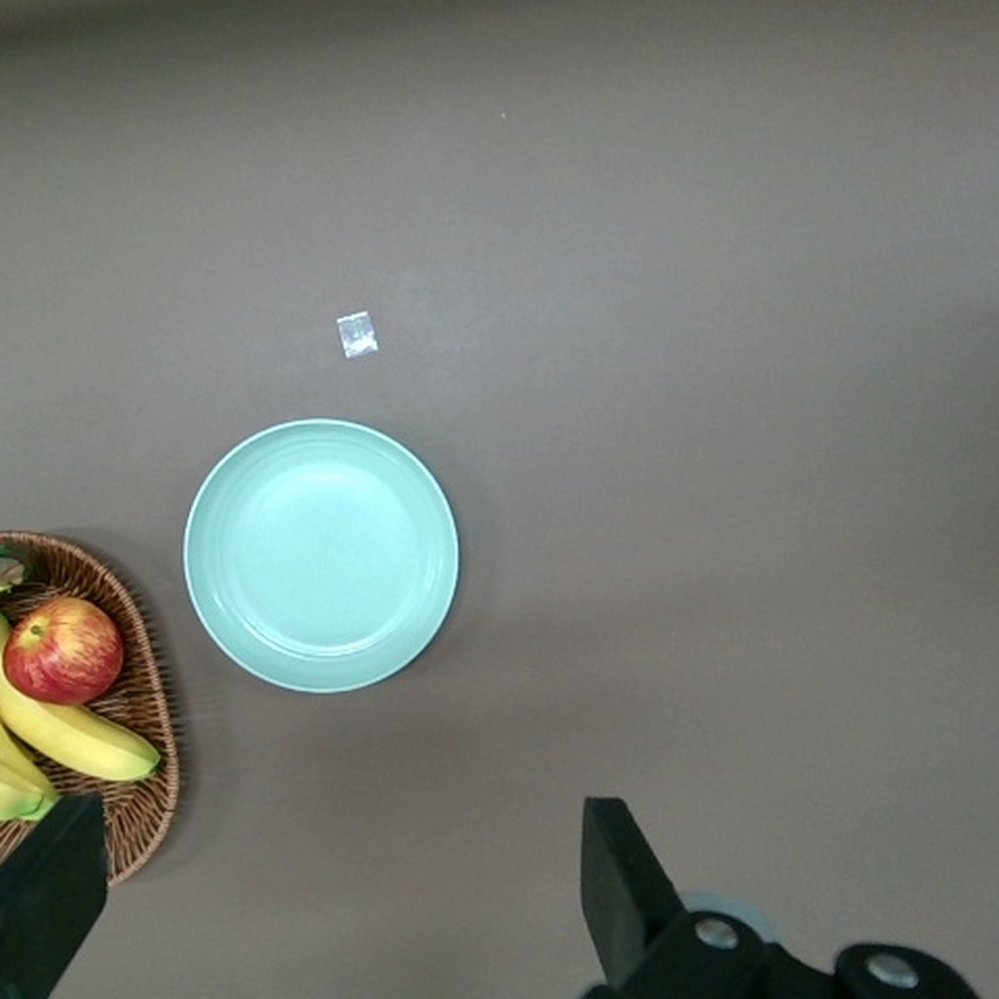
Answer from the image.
Question: Would someone be mistaken to describe the pale mint-green plate at <319, 542> as bigger than the red-yellow apple?
[A] no [B] yes
Answer: [A]

Question: If the ratio of the length of the pale mint-green plate at <319, 542> to the length of the red-yellow apple were reported as less than 1, would that be an error?
[A] no [B] yes
Answer: [B]

Question: Cutting the print down the middle and keeping only the left piece, would you still have most of the red-yellow apple?
[A] yes [B] no
Answer: [A]

Question: Which side edge of the image, left or right, would the red-yellow apple reach first if pushed sideways along the shortest route out?
[A] left [B] right
Answer: [A]

